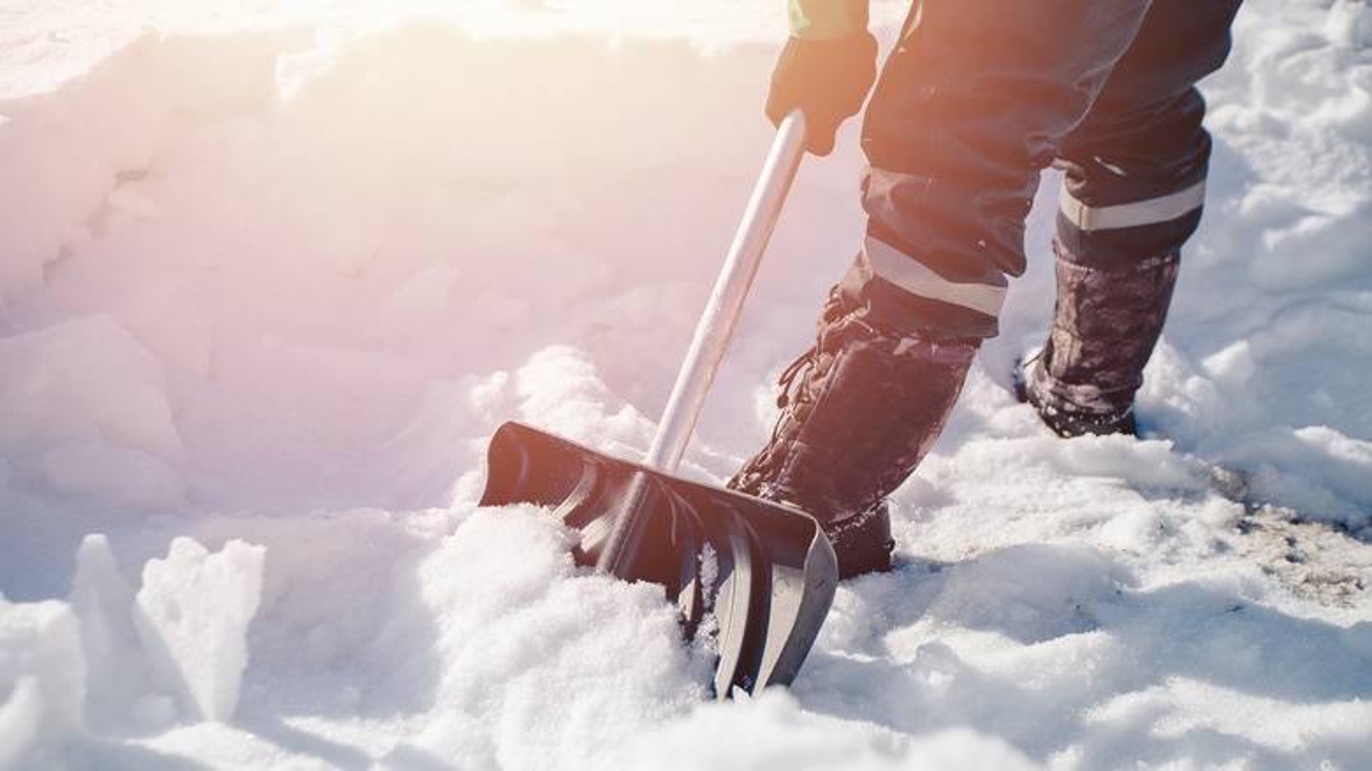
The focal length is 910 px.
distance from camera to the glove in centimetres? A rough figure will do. Estimated at 113 centimetres.
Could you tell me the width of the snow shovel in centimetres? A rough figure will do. The snow shovel: about 36 centimetres.
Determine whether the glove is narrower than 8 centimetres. nope
